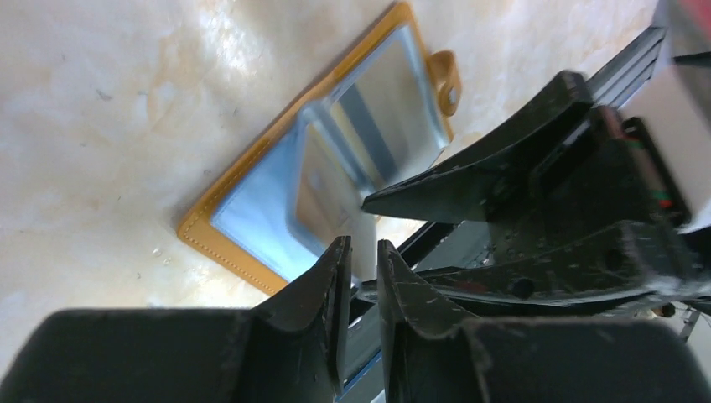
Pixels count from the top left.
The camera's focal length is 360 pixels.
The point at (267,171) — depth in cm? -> Close to 17.1 cm.
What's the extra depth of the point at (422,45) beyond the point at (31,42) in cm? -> I'd say 10.0 cm.
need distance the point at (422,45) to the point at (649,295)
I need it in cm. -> Straight line: 15.9 cm.
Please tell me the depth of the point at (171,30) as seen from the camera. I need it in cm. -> Approximately 12.6 cm.
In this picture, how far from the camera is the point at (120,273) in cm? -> That's 14.7 cm.
